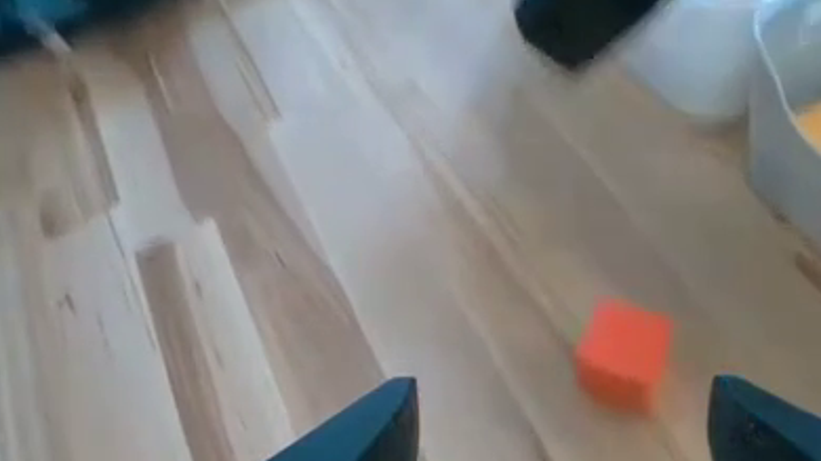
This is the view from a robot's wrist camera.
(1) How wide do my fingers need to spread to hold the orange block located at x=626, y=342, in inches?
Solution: About 1.3 in.
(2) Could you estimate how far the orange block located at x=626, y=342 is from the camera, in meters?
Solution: About 0.258 m.
